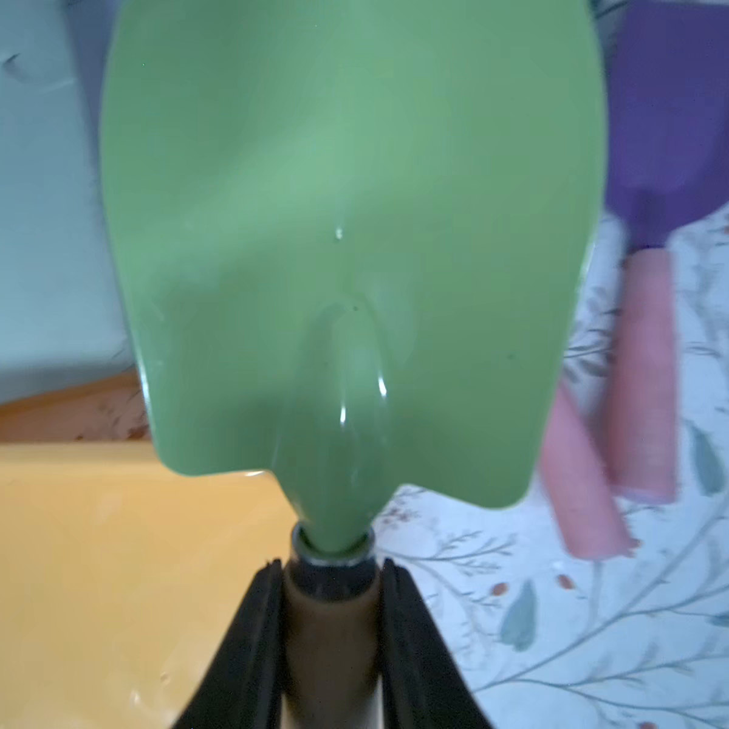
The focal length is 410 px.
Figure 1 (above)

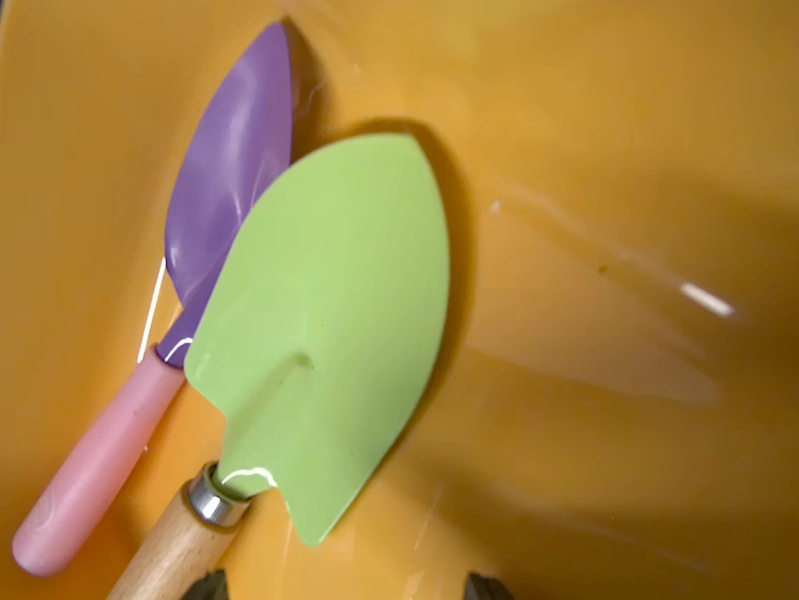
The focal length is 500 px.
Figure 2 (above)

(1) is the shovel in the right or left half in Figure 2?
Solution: Left.
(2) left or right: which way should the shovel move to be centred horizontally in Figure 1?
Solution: Left.
